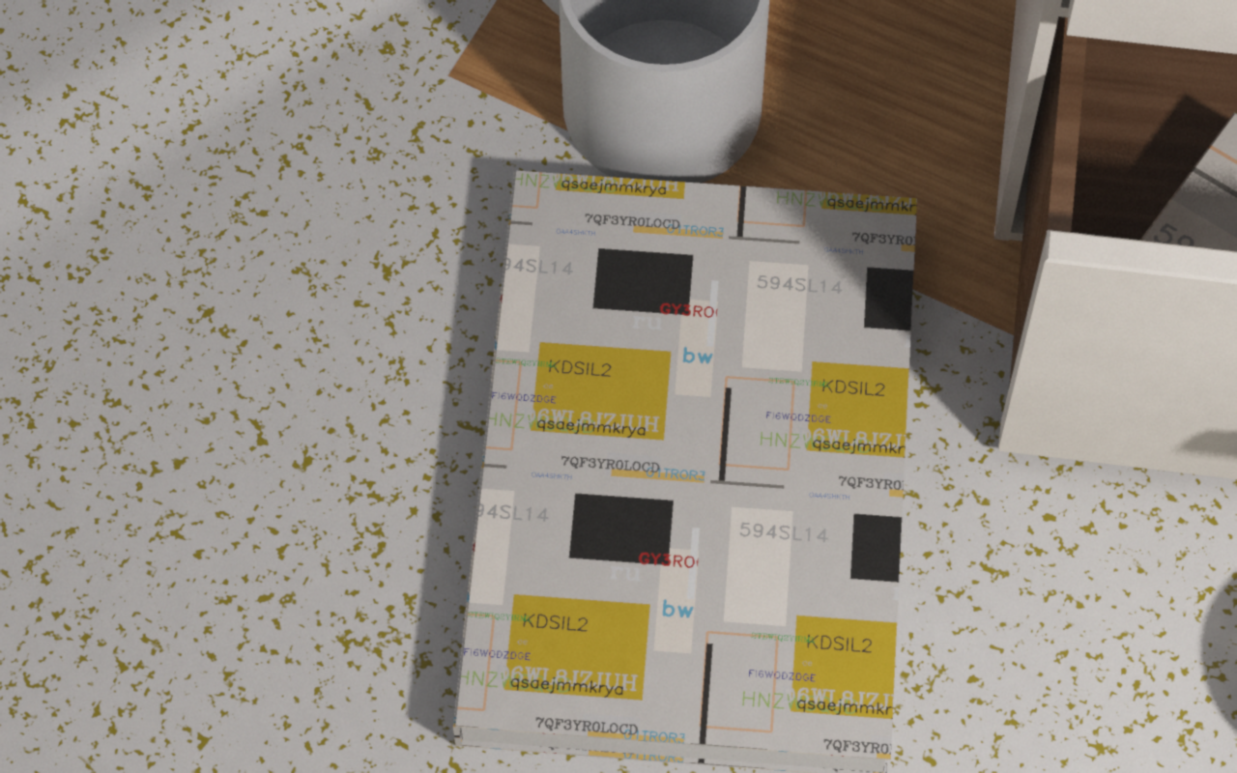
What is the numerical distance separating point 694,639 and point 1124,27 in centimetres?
26.3

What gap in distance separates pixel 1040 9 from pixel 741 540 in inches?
8.58

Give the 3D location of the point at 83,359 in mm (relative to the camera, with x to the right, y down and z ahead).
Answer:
(-203, -10, 1214)

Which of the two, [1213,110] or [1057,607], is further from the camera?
[1213,110]

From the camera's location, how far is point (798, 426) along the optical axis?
117.7 centimetres

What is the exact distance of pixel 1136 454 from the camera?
117.5cm

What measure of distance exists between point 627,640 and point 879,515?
0.103 metres

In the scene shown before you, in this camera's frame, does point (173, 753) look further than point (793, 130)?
No

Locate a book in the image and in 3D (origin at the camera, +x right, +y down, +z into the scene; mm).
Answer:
[692,476], at (27, 33, 1168)

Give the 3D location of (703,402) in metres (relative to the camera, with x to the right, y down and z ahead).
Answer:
(0.031, 0.006, 1.182)

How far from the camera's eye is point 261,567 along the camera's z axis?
3.861 feet

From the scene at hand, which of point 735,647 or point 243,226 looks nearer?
point 735,647

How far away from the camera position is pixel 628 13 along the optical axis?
1265mm

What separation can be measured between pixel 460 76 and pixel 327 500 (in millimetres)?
188

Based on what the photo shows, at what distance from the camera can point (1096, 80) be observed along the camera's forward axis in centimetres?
125.6

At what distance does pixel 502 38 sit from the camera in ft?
4.185

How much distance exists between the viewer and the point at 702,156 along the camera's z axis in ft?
4.025

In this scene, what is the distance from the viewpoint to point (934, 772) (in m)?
1.141
